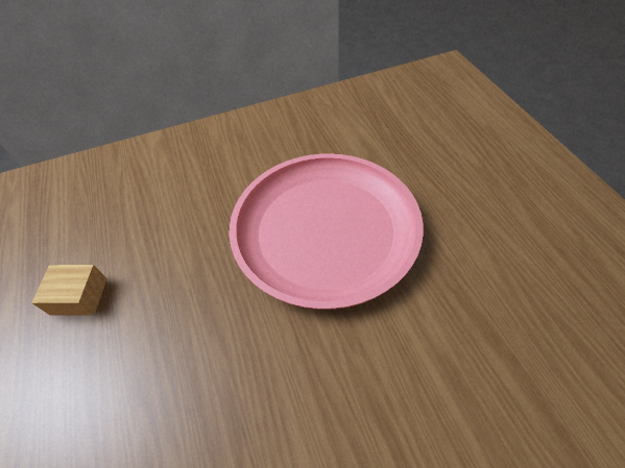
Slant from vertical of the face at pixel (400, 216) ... 64°
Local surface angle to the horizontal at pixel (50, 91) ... 90°
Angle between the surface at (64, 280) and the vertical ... 90°
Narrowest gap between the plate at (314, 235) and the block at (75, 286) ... 89 millimetres
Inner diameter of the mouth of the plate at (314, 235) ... 126 millimetres
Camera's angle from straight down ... 36°
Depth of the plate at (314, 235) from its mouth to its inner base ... 11 millimetres
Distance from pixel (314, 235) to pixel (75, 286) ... 158 millimetres
